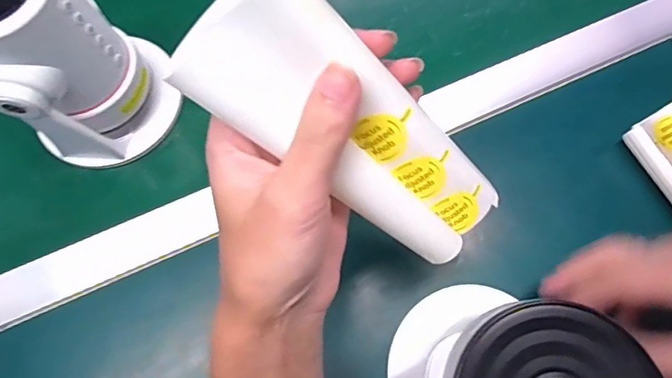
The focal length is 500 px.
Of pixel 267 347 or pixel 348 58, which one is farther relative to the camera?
pixel 267 347

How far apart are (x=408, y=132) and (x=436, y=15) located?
0.932 ft

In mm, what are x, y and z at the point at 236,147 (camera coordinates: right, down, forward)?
(-41, -18, 211)

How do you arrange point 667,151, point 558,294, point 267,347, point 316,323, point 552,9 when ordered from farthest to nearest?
point 552,9 > point 667,151 > point 558,294 > point 316,323 > point 267,347

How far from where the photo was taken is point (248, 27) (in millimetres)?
178

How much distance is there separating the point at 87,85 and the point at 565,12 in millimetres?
407

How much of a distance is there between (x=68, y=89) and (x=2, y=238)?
8.48 inches

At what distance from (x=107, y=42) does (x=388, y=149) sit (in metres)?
0.250

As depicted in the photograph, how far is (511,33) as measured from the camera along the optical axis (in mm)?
440

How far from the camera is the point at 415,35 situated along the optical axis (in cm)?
45.0

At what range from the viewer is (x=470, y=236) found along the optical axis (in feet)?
1.303

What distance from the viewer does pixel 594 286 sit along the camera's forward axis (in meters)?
0.297

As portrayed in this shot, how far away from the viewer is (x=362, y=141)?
214 millimetres

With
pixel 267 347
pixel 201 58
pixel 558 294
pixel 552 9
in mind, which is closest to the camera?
pixel 201 58

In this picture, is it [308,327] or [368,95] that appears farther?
[308,327]

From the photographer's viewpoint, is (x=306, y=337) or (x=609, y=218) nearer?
(x=306, y=337)

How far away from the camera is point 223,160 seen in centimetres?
21.2

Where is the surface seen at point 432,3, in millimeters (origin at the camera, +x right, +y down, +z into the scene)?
(93, -177, 458)

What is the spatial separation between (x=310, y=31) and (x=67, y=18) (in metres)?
0.218

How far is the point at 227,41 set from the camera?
0.179 m

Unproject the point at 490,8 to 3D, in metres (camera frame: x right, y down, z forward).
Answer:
(0.147, -0.170, 0.450)

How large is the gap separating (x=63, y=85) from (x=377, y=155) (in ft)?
0.799

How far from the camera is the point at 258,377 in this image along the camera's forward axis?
0.227 metres
